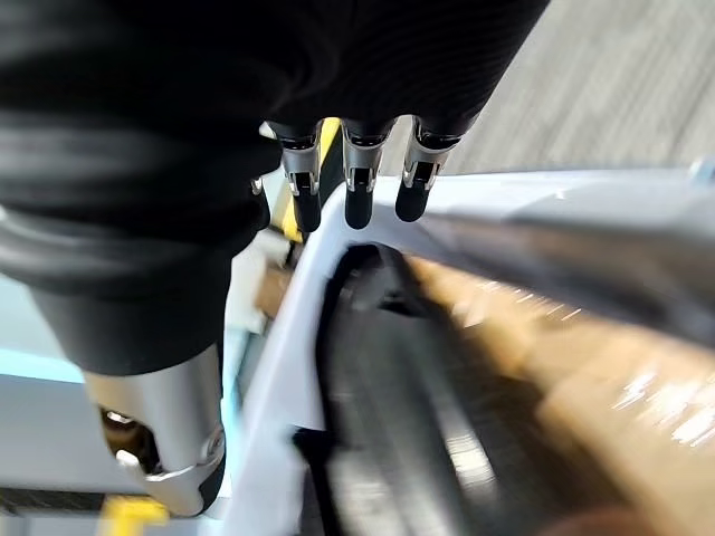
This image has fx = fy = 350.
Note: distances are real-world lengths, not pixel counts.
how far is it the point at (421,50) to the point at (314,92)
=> roughly 20 millimeters
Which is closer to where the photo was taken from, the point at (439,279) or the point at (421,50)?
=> The point at (421,50), I think.
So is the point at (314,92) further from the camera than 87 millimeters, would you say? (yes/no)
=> No
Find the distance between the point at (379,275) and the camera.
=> 229 millimeters, roughly.
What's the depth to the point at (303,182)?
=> Around 156 millimeters.
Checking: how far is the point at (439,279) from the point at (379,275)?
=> Just about 44 millimeters.
